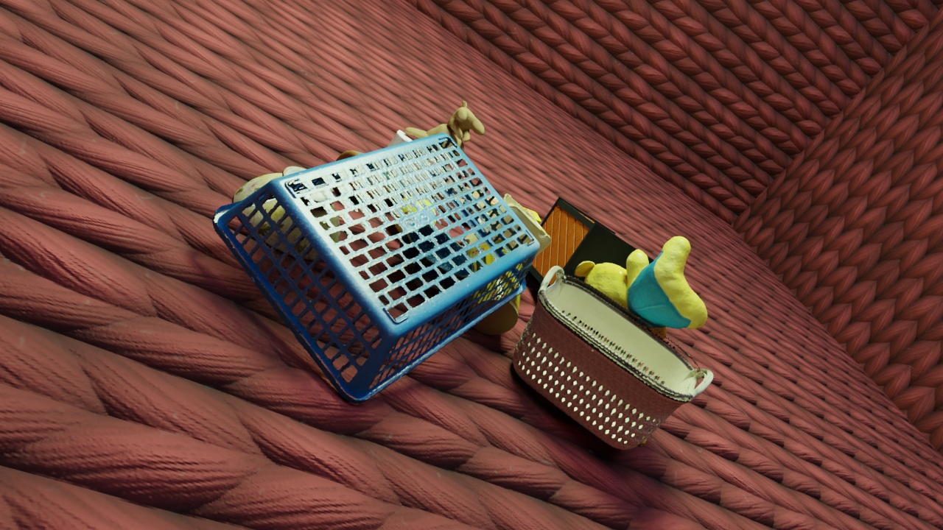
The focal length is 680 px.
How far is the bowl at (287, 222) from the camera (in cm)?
84.7
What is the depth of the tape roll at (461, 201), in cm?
124.1
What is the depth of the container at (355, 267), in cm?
79.5
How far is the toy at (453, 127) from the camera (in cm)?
124.2
